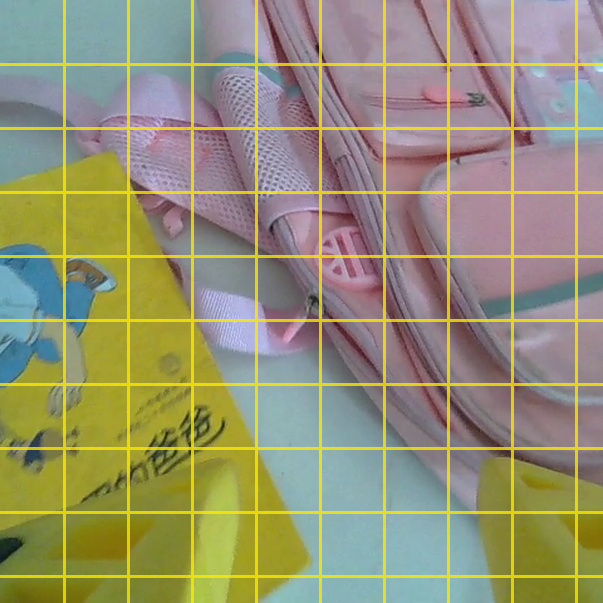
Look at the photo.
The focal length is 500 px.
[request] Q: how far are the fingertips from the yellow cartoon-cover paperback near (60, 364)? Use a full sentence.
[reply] The yellow cartoon-cover paperback near (60, 364) sits 168 millimetres from the gripper's fingertips.
